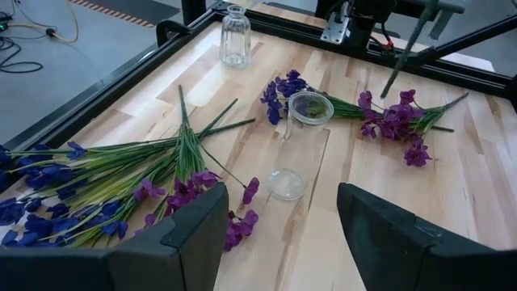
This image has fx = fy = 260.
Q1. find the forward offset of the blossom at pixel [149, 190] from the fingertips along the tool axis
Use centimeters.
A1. Approx. 17.4 cm

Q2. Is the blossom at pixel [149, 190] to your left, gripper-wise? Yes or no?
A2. Yes

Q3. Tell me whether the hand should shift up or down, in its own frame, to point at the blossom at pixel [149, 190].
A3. Down

